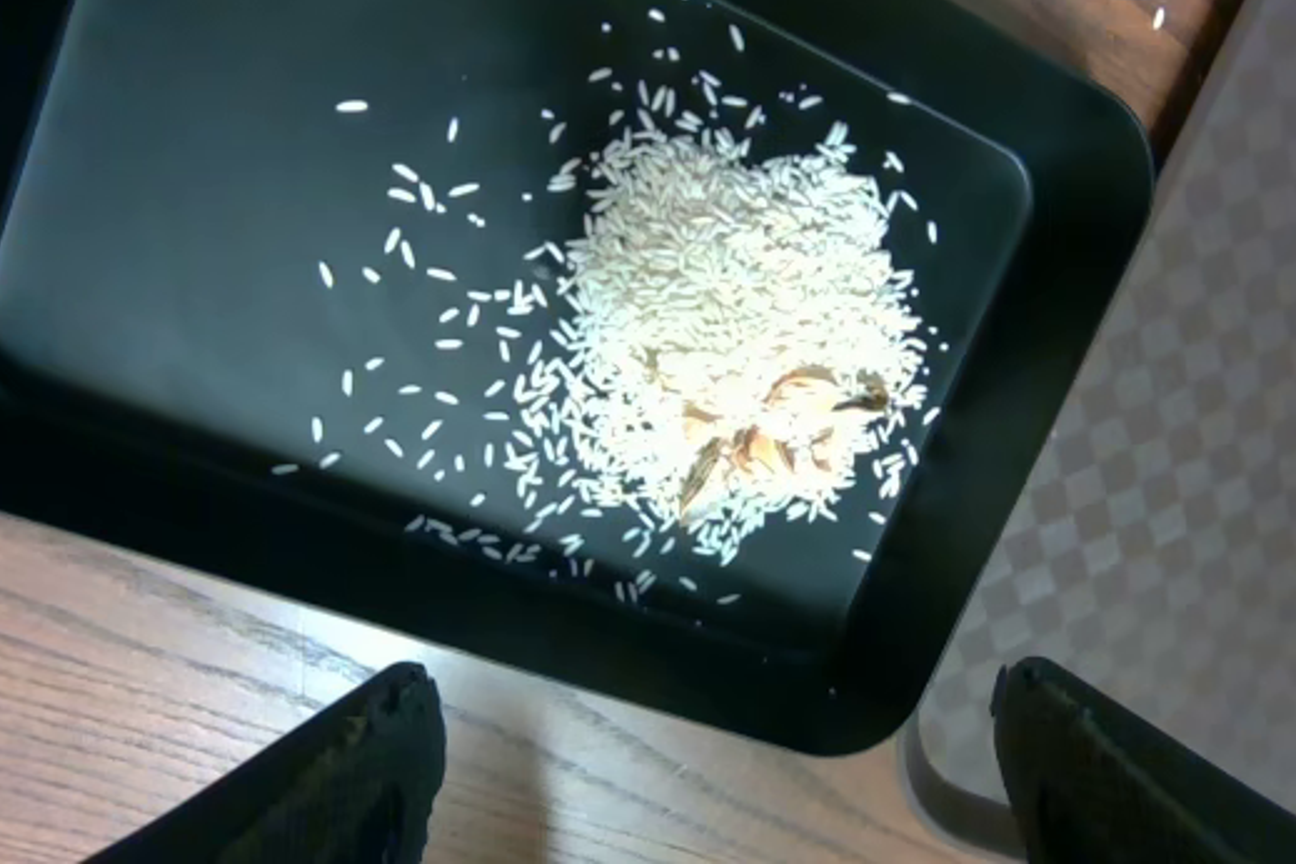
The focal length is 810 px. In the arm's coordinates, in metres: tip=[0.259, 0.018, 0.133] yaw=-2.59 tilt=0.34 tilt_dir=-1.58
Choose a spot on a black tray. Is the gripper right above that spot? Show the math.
Black tray: pixel (797, 667)
Spot straight below the gripper: (616, 453)
Offset right in the picture ~ 0.054 m
Offset up in the picture ~ -0.069 m
Picture right, in the arm's axes = (cos(yaw), sin(yaw)) = (cos(-2.59), sin(-2.59)) = (-0.852, -0.524)
Picture up, in the arm's axes = (-sin(yaw), cos(yaw)) = (0.524, -0.852)
Move = offset right * picture right + offset up * picture up = 0.054 * (-0.852, -0.524) + (-0.069) * (0.524, -0.852) = (-0.082, 0.030) m
Target = tip + move = (0.259, 0.018) + (-0.082, 0.030) = (0.177, 0.048) m
Distance to move = sqrt((-0.082)**2 + 0.030**2) = 0.087 m
Lined up (within 0.02 m)? 0.087 >= 0.02, so no
